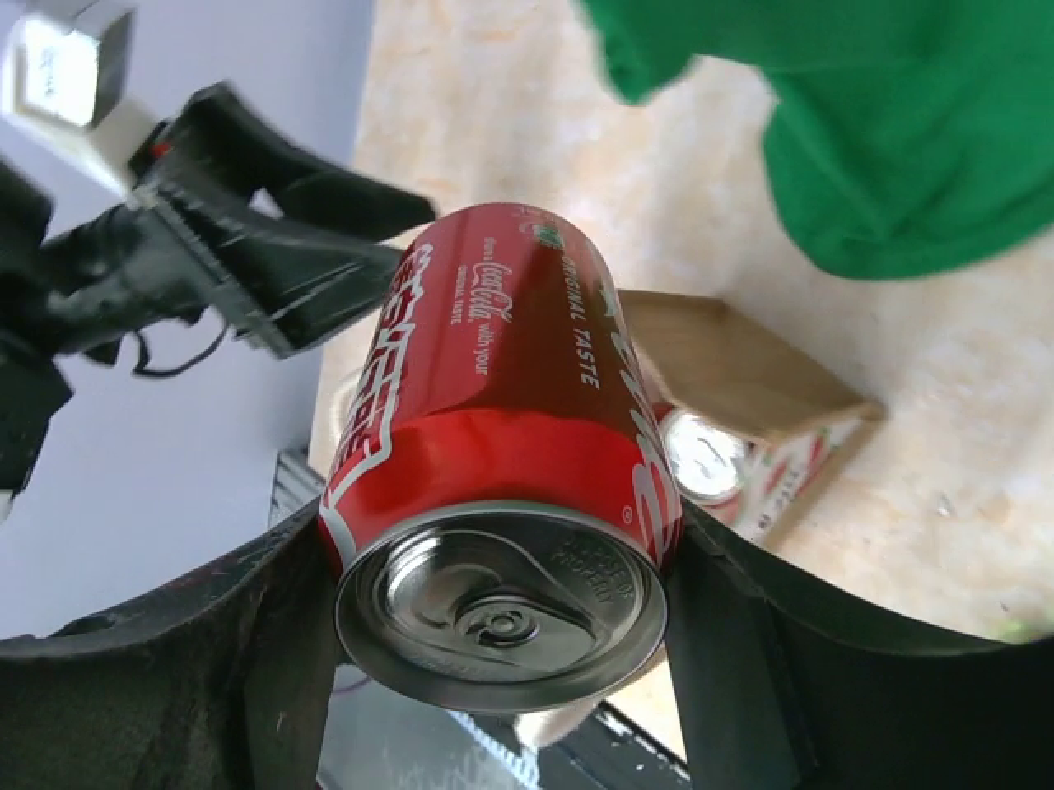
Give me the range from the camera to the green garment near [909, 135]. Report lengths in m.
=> Estimated at 0.322 metres.
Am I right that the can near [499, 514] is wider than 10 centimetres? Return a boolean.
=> False
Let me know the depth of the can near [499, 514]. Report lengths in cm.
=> The camera is 9.2 centimetres from the can near [499, 514].
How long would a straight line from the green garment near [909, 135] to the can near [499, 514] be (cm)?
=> Somewhere around 33.8 centimetres.
